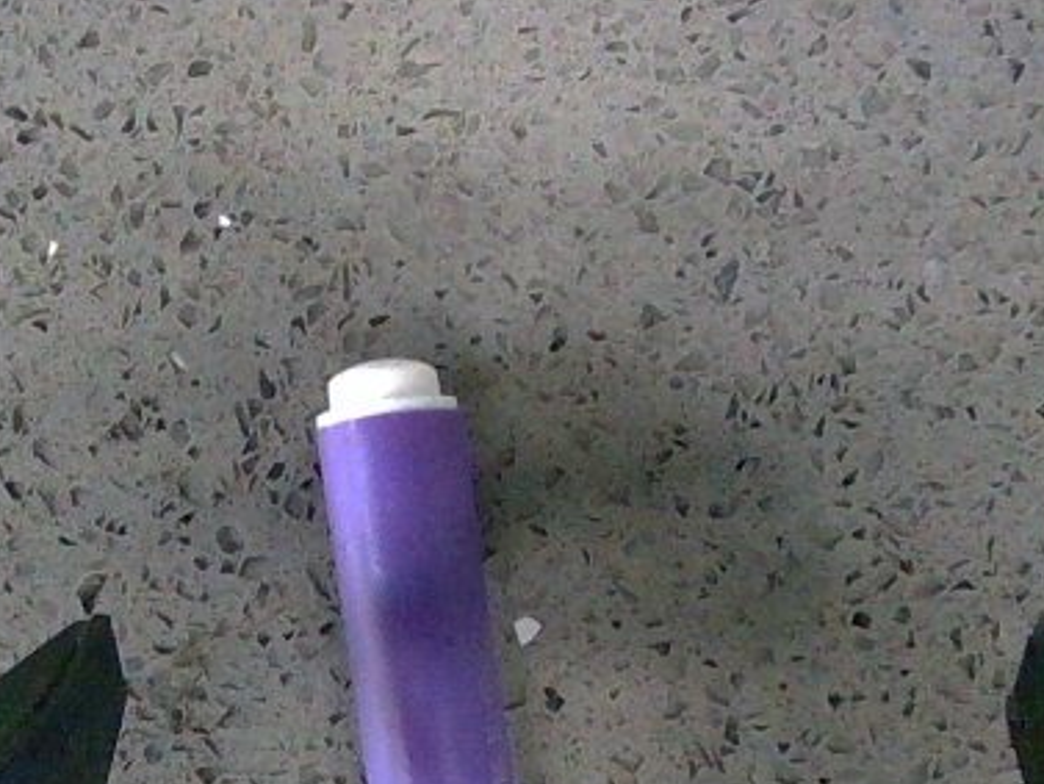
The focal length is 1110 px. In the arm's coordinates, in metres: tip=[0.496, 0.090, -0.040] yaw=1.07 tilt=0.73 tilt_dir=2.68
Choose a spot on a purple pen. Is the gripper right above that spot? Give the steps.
Purple pen: pixel (427, 782)
Where the gripper would land: (538, 667)
Error right in the picture ≈ -0.013 m
Error up in the picture ≈ -0.013 m
Picture right, in the arm's axes = (cos(yaw), sin(yaw)) = (cos(1.07), sin(1.07)) = (0.480, 0.877)
Picture up, in the arm's axes = (-sin(yaw), cos(yaw)) = (-0.877, 0.480)
Move = error right * picture right + error up * picture up = -0.013 * (0.480, 0.877) + (-0.013) * (-0.877, 0.480) = (0.005, -0.018) m
New position = tip + move = (0.496, 0.090) + (0.005, -0.018) = (0.501, 0.072) m
Length of the move = sqrt(0.005^2 + (-0.018)^2) = 0.019 m
Lined up (within 0.02 m)? 0.019 < 0.02, so yes
